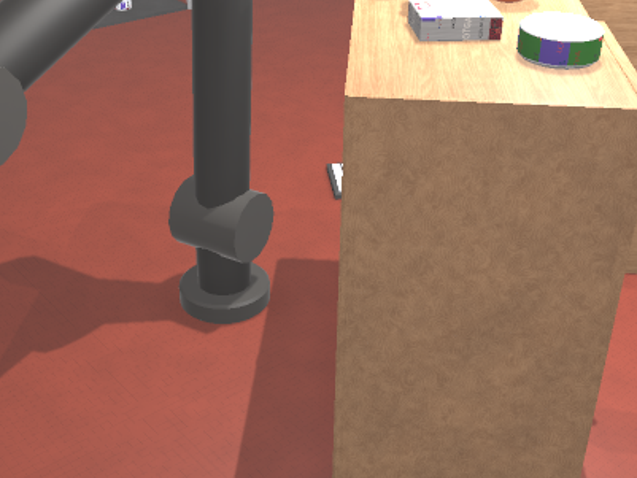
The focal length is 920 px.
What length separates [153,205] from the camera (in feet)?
5.632

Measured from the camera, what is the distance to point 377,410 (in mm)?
1037

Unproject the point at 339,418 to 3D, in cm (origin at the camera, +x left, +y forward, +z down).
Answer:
(-2.4, 104.7, 20.3)

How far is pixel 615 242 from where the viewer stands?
2.967 ft

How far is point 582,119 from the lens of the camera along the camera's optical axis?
0.840 m

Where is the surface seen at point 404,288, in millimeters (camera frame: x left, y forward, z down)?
(-89, 949, 51)

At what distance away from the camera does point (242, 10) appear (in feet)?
3.974

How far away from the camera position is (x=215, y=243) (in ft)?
4.410

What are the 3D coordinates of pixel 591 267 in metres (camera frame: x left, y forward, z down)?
(-0.275, 0.921, 0.029)

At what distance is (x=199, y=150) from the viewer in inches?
51.36

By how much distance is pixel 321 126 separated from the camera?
203.5 centimetres

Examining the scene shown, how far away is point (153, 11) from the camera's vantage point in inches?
105.34
